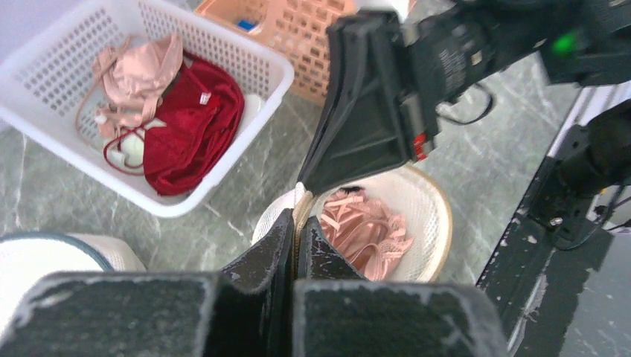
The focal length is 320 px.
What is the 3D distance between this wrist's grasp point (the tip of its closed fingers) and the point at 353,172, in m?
0.099

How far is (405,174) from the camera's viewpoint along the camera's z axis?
0.278 m

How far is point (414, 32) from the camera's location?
0.183 m

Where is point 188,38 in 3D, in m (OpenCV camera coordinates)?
(-0.196, -0.221, 0.495)

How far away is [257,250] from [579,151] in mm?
524

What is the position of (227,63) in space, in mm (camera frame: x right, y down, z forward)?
(-134, -179, 490)

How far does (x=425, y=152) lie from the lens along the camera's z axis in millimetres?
222

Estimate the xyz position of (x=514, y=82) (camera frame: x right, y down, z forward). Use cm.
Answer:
(35.5, -17.5, 56.5)

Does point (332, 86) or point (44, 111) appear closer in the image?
point (332, 86)

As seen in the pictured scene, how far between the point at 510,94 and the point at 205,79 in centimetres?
51.6

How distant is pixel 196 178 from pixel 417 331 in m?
0.417

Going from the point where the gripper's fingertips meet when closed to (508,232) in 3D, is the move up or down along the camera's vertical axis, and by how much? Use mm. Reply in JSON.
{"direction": "down", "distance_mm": 56}

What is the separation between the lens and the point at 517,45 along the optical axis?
21.6cm

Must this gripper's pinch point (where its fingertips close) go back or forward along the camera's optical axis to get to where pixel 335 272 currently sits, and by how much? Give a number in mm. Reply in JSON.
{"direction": "back", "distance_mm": 69}

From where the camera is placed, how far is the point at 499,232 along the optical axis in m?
0.452

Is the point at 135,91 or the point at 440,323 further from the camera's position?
the point at 135,91

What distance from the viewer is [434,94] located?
20.4 centimetres

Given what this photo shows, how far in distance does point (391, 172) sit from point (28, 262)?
35.0 cm

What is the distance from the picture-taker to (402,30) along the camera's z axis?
181 millimetres

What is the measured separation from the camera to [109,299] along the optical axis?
0.032 m

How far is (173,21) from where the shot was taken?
1.596 feet

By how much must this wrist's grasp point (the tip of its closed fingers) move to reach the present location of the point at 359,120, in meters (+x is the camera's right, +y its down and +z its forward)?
(0.037, -0.059, 0.071)

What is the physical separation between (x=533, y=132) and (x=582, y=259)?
0.681ft

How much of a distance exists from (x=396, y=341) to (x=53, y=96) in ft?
2.024

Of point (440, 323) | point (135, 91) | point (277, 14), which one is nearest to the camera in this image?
point (440, 323)

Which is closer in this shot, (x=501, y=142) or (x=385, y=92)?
(x=385, y=92)

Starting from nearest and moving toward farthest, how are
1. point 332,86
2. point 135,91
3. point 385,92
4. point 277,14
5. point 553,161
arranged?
point 385,92
point 332,86
point 277,14
point 135,91
point 553,161
